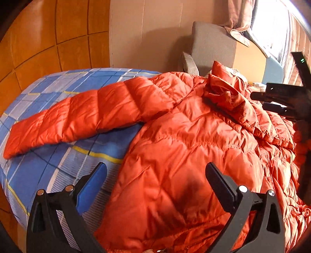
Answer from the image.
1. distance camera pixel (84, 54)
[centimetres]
Roughly 79.7 cm.
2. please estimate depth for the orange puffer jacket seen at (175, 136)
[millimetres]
Roughly 146 mm.
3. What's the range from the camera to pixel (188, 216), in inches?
Roughly 3.6 in.
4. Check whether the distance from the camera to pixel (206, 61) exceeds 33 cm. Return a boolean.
True
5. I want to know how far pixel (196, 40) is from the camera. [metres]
Roughly 0.692 m.
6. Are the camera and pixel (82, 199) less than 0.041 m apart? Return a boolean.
False
